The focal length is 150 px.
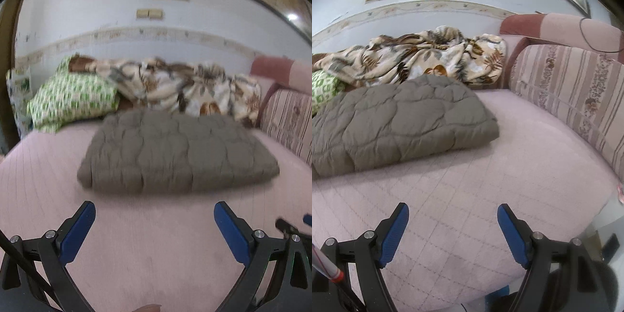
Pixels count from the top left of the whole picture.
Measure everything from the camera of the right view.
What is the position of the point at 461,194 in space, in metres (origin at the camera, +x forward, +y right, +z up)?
(0.232, -0.010, -0.062)

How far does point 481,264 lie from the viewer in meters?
0.151

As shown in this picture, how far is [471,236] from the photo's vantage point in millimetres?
180

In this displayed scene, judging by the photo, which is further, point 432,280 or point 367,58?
point 367,58

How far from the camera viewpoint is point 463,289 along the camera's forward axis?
12.4 cm

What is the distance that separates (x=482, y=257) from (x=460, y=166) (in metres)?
0.168

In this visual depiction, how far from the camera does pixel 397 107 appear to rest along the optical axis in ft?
0.848

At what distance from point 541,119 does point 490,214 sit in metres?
0.431

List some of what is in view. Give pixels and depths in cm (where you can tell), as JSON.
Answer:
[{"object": "leaf-print blanket", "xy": [422, 57], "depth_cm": 55.3}, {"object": "striped cushion", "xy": [582, 96]}]

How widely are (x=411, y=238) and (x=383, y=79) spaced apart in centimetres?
62.9

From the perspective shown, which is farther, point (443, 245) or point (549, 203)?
point (549, 203)

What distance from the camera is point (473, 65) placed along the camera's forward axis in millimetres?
629

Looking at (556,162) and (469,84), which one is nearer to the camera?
(556,162)

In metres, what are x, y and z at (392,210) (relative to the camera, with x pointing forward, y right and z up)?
(0.195, -0.115, -0.083)

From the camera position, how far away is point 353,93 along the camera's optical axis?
0.311 metres

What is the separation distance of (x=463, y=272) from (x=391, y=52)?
0.829 meters

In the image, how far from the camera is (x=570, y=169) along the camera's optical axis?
0.962ft

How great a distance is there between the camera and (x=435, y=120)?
0.254 metres
